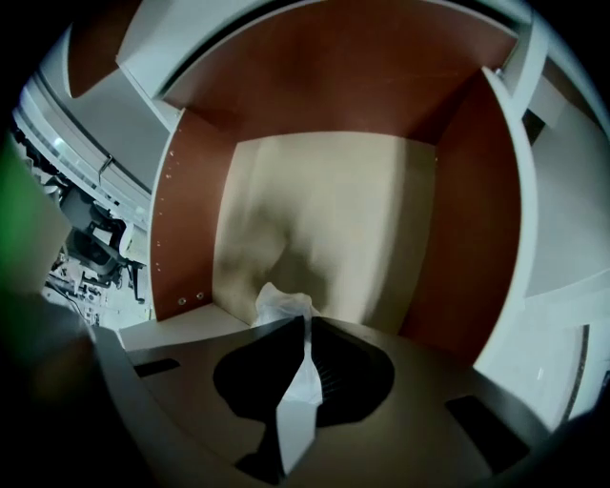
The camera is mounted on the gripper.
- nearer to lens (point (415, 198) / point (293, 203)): Point (415, 198).
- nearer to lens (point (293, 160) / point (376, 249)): Point (376, 249).
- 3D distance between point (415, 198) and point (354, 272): 10.3 centimetres.
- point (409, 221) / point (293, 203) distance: 13.4 centimetres.
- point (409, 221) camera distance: 13.1 centimetres.
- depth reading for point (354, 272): 15.1 centimetres.
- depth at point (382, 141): 13.6 centimetres.
